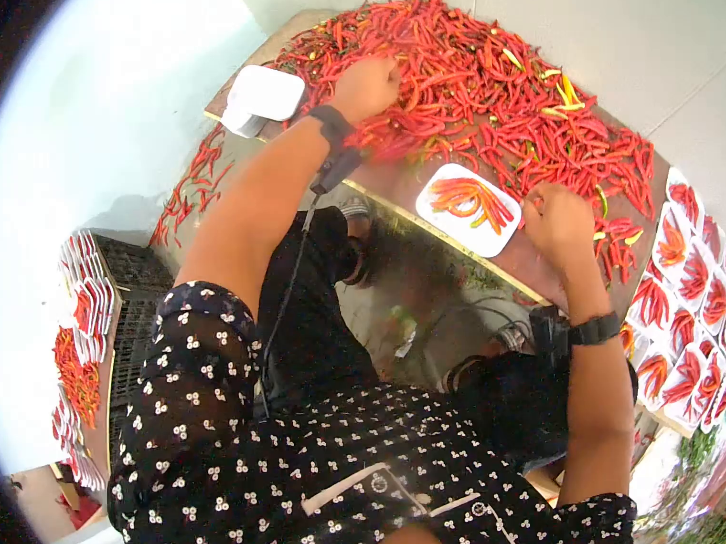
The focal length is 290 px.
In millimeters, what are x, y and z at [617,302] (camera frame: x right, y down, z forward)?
(367, 40, 307)

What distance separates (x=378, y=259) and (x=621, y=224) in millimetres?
522

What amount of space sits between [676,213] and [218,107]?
986 mm

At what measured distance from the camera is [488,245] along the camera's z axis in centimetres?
37.7

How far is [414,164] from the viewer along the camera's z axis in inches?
16.25

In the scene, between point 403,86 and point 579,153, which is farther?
point 403,86

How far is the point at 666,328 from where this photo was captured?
0.960 feet

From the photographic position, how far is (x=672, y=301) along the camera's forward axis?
28.6 cm

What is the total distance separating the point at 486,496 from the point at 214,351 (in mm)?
223

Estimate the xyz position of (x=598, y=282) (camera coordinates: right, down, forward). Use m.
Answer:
(0.233, 0.007, 0.224)

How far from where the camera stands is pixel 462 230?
38.9 centimetres

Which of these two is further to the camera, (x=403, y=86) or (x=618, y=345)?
(x=403, y=86)

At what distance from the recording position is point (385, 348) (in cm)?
67.5

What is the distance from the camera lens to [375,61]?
303mm

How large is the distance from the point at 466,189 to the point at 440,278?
313 millimetres

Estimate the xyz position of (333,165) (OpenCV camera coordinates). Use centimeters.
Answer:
(-3.7, -12.2, 32.1)

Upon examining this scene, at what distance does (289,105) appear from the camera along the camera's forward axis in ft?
1.527

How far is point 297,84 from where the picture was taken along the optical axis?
1.522 ft

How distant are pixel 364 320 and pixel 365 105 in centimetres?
50.0

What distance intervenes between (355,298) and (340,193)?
0.895ft
